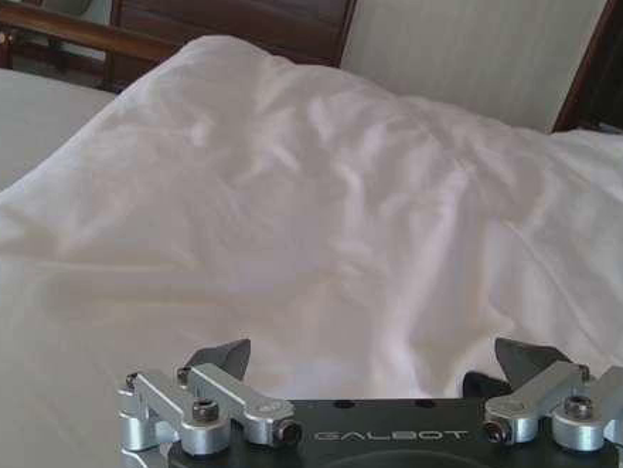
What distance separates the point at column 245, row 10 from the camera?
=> 273.3 cm
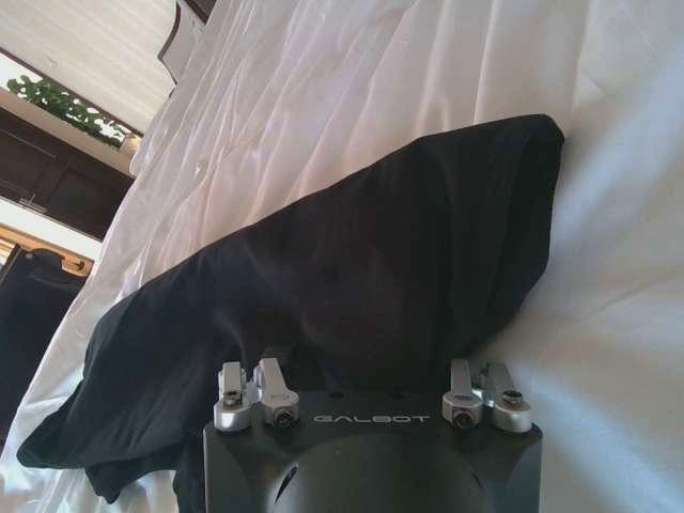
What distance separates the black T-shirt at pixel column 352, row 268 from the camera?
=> 21.0 cm
